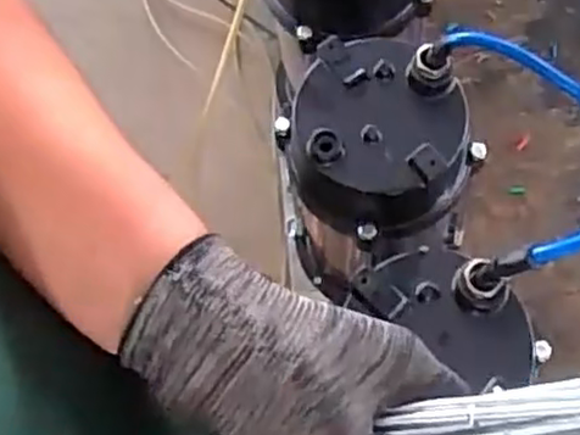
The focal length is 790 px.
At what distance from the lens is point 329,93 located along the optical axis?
50.0 centimetres

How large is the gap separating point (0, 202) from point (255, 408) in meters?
0.14

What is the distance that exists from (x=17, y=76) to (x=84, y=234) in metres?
0.08

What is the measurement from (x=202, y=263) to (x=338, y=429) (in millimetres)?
83

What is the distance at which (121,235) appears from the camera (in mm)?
341

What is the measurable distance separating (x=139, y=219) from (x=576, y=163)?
51.2 centimetres

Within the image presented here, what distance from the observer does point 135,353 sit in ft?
1.12

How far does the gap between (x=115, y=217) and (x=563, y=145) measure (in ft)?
1.70

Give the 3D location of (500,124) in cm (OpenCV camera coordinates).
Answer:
(20.5, -9.0, 74.5)

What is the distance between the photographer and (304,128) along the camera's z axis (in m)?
0.50

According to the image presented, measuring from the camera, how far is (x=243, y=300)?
324 millimetres

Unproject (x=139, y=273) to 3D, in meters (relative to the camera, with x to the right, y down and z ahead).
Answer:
(-0.060, 0.022, 0.340)

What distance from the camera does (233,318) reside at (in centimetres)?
32.0

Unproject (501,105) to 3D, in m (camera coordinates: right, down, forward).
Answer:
(0.208, -0.110, 0.752)

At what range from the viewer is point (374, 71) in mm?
498

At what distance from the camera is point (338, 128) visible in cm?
48.7

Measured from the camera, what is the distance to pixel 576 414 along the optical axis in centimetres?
32.3

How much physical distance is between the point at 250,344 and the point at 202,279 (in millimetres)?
33
